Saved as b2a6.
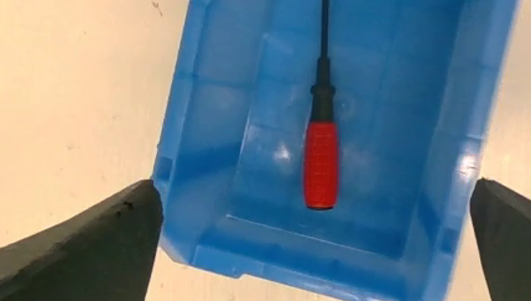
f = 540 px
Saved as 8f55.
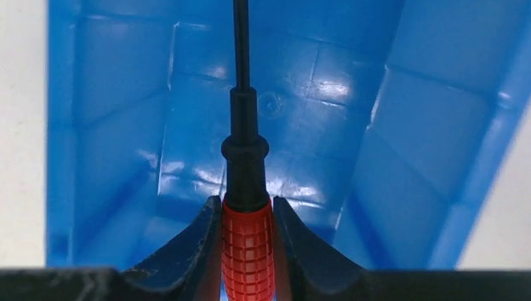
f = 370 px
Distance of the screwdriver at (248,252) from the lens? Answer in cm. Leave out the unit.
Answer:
13.4
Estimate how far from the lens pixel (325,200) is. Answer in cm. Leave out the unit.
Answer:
24.7
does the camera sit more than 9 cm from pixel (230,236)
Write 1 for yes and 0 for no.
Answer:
1
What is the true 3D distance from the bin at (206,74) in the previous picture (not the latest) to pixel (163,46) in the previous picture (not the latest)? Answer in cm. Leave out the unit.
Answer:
12.2
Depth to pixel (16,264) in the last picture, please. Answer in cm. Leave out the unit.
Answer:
27.3
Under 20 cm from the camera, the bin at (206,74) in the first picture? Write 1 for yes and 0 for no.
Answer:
0
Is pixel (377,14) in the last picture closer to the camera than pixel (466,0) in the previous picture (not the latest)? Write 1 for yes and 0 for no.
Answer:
1
